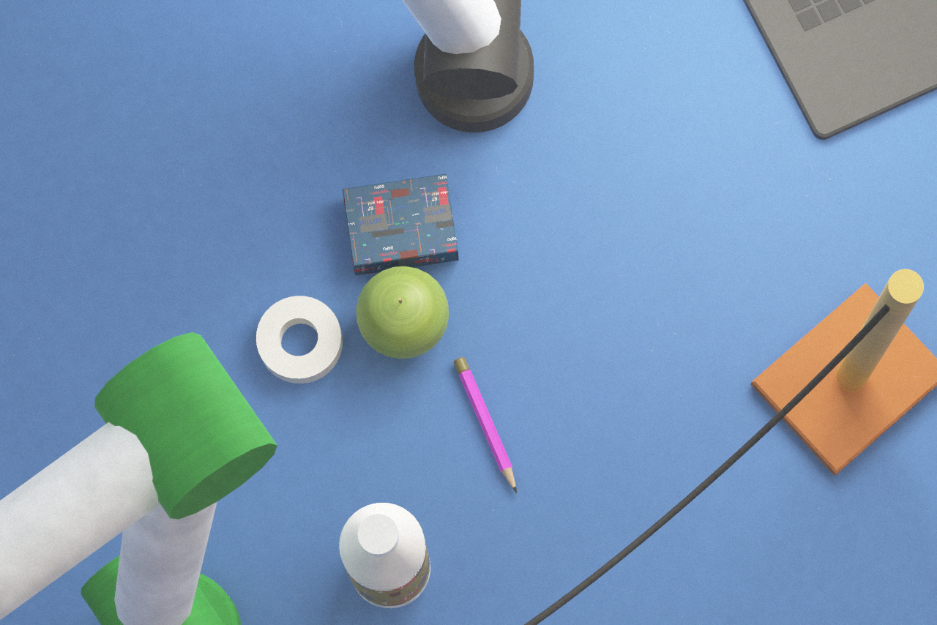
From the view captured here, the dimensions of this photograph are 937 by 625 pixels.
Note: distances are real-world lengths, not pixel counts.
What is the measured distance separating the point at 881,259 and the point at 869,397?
122mm

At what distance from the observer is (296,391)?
6.647ft

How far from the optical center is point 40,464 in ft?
6.613

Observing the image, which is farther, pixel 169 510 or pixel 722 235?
pixel 722 235

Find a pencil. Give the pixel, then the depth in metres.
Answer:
[484, 420], 2.007 metres

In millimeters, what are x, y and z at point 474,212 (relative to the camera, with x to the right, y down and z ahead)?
(5, -83, 2060)

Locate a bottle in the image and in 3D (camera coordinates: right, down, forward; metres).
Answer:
[385,555], at (-0.061, 0.179, 1.823)

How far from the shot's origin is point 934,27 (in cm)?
207.9

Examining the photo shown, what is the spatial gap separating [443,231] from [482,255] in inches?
1.79

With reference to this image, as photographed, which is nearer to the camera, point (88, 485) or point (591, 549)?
point (88, 485)

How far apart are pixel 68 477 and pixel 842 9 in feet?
3.076

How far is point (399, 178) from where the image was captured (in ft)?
6.787

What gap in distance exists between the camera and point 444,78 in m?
1.970

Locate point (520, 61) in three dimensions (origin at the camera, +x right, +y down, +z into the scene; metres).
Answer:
(0.043, -0.209, 2.055)

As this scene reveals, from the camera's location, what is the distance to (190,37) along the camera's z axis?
210.3 cm

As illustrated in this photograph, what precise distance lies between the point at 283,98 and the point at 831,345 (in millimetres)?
504

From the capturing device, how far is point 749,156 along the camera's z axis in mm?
2067

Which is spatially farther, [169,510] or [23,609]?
[23,609]

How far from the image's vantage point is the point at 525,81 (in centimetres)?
205.0
